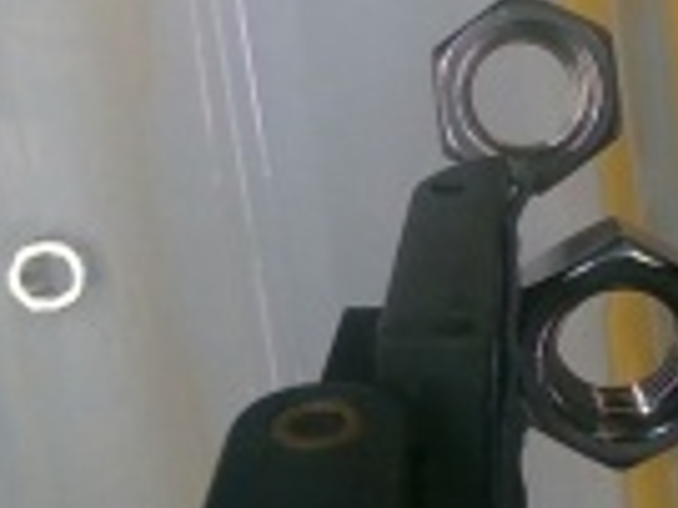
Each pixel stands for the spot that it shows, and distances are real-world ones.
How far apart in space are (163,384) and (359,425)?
0.969 ft

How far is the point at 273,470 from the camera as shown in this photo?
0.228 feet

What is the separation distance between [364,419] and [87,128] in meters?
0.294

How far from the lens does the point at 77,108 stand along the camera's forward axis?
35.3cm

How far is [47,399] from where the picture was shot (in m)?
0.365

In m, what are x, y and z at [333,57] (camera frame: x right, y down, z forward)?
(-0.001, -0.062, 0.345)

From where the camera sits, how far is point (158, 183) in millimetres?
354

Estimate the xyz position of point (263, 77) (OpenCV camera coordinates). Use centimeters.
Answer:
(-2.2, -5.5, 34.8)

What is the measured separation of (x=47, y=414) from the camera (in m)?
0.365

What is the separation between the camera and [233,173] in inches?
13.86

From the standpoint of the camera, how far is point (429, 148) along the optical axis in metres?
0.346

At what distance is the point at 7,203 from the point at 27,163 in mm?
14

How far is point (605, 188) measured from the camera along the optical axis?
0.327 meters

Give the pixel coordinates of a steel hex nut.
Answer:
[620,344]
